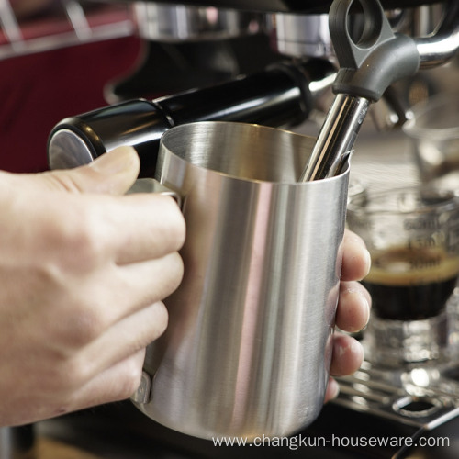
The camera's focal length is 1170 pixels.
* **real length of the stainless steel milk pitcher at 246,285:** 4.4 inches
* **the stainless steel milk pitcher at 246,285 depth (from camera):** 16.1 inches
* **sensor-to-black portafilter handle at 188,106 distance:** 19.6 inches
